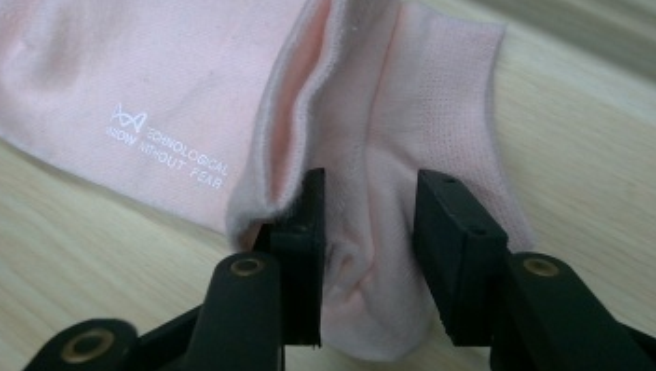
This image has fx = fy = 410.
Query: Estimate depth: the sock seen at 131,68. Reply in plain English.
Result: The estimated depth of the sock seen at 131,68 from the camera is 10.9 centimeters.
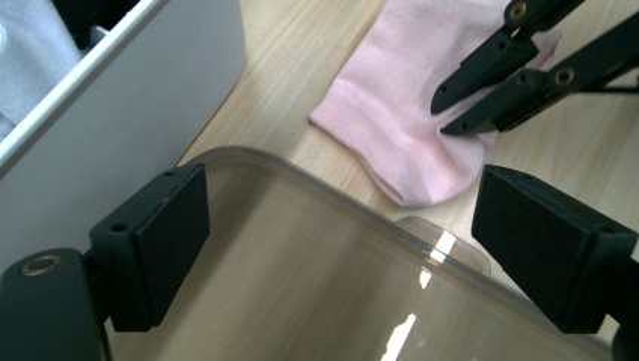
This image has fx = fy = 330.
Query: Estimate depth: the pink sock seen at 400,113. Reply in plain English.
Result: The estimated depth of the pink sock seen at 400,113 from the camera is 16.5 centimeters.
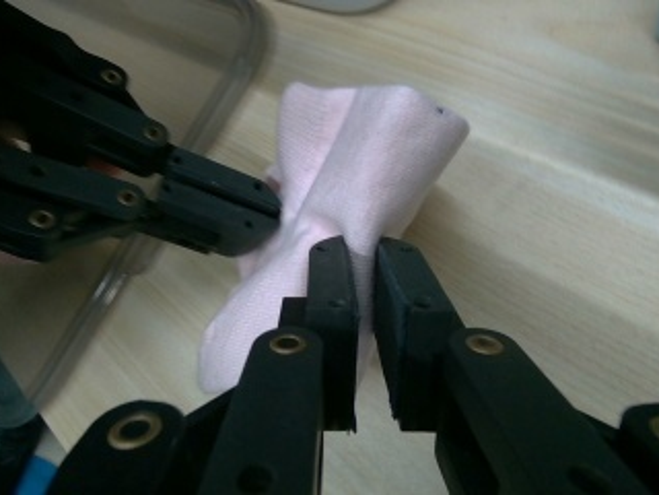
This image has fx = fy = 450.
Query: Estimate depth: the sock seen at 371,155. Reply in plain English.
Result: The estimated depth of the sock seen at 371,155 from the camera is 10.2 centimeters.
